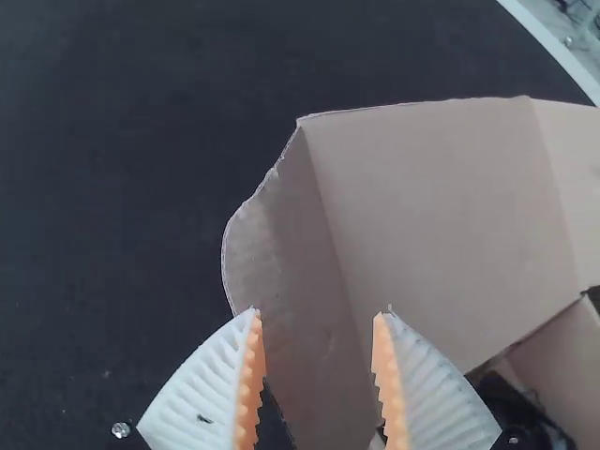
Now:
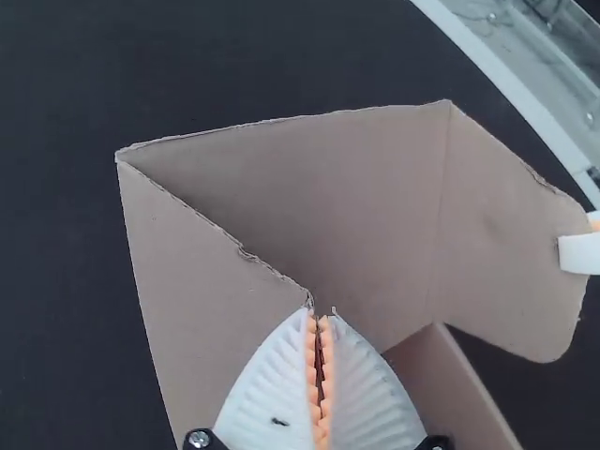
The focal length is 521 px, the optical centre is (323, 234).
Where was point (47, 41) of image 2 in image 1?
[162, 22]
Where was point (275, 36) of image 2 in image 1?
[398, 40]
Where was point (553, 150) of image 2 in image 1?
out of view
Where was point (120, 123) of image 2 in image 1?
[253, 110]
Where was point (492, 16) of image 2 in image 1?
[569, 40]
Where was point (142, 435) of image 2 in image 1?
[281, 435]
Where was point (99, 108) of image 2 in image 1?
[229, 93]
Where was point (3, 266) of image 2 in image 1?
[123, 247]
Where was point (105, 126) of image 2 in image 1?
[237, 111]
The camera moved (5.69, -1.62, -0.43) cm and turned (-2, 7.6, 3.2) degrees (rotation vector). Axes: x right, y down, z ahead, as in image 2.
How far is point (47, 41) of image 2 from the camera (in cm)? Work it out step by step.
Match in image 1: (162, 22)
Lens distortion: too large to triangulate
Depth by eye: about 43.3 cm
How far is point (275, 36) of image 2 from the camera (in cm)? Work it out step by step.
Match in image 1: (398, 40)
Lens distortion: too large to triangulate
Depth by eye: about 56.8 cm
